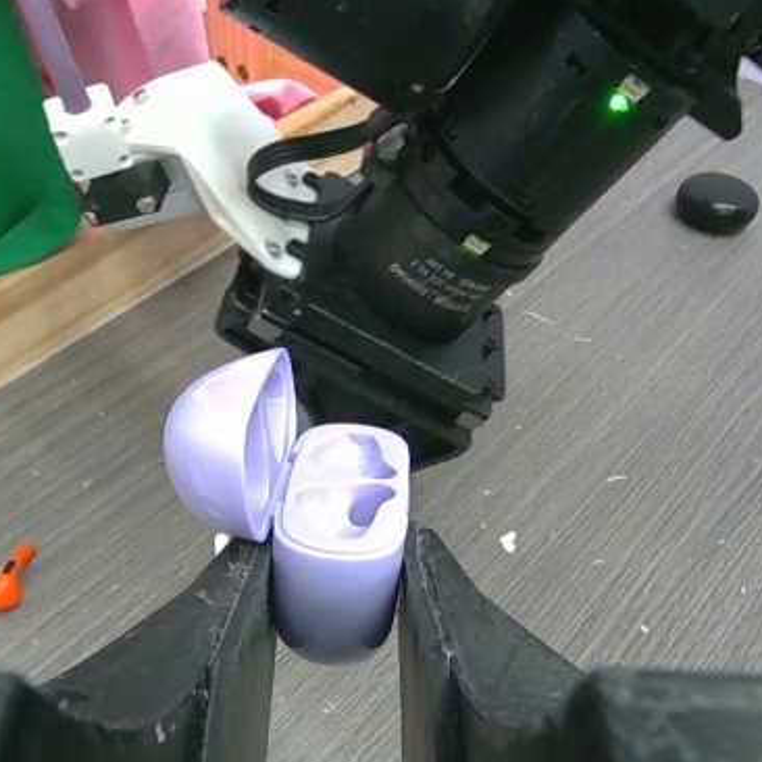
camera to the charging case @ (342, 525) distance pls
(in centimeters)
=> Close to 12.6 centimeters.
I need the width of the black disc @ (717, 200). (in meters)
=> Just about 0.048 meters.
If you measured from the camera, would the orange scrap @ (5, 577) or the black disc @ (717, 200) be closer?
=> The orange scrap is closer.
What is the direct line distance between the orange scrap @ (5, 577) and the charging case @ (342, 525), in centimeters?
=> Roughly 22.8 centimeters.
